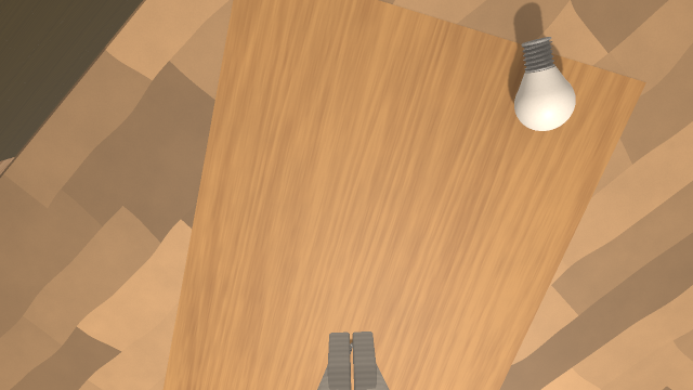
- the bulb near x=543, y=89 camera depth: 245 mm
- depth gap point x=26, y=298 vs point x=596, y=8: 58 mm
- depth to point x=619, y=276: 317 mm
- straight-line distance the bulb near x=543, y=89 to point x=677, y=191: 142 mm
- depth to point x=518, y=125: 281 mm
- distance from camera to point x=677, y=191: 297 mm
